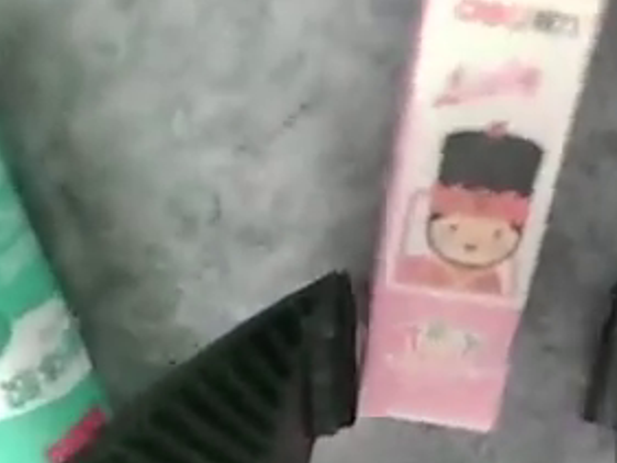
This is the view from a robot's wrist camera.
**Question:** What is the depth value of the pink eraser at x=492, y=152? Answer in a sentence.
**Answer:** Along the camera's viewing axis, the pink eraser at x=492, y=152 is 9.7 cm out.

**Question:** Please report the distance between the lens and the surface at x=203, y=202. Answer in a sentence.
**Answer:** From where the picture was taken, the surface at x=203, y=202 is about 12.2 cm away.

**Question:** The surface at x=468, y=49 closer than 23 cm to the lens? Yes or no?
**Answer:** Yes.

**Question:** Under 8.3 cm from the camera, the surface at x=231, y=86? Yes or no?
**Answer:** No.

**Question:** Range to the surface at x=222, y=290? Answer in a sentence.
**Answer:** From the lens, the surface at x=222, y=290 is about 12.7 cm away.

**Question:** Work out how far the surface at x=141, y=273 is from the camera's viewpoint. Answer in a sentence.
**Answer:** The distance from the camera to the surface at x=141, y=273 is 12.8 cm.

